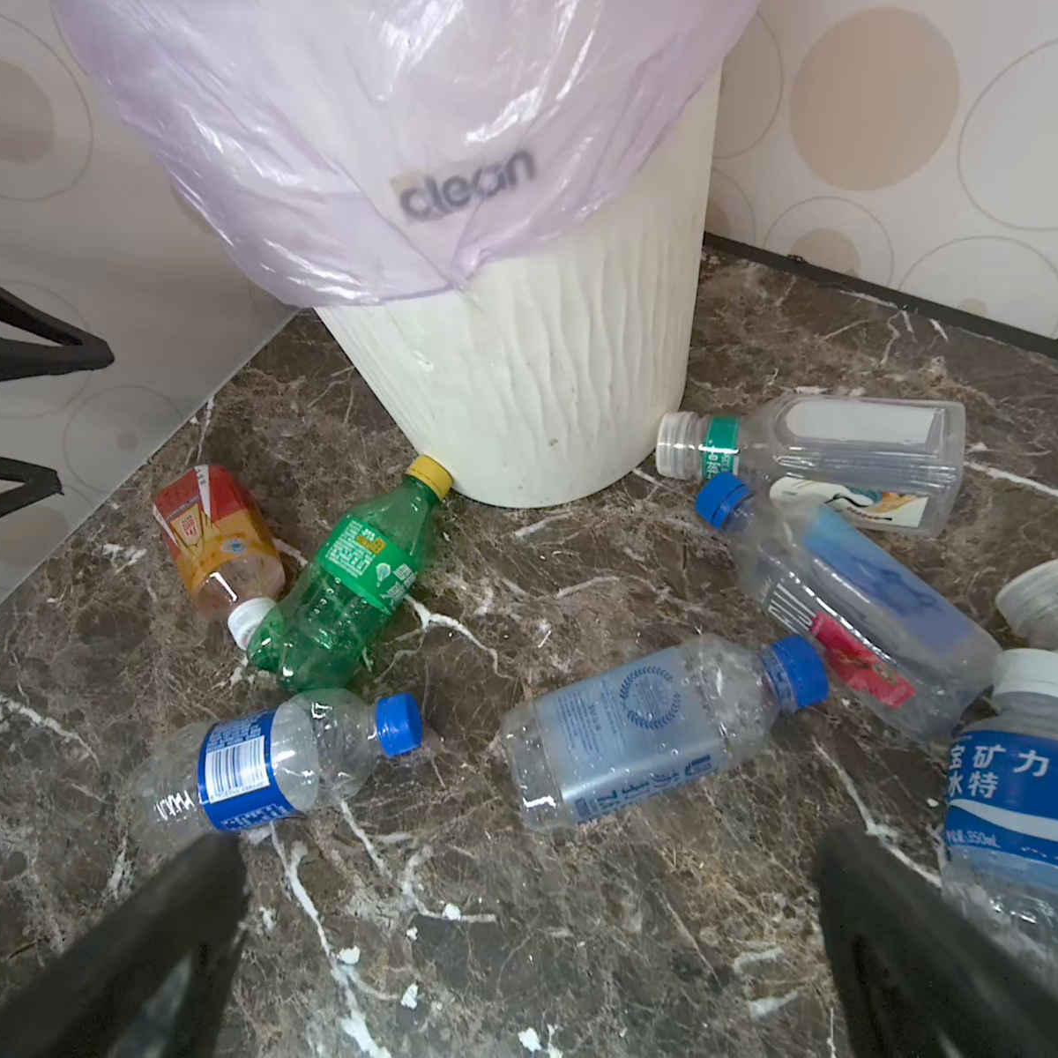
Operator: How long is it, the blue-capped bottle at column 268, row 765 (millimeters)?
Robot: 165 mm
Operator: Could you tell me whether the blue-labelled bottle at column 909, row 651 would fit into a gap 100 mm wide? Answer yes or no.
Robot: yes
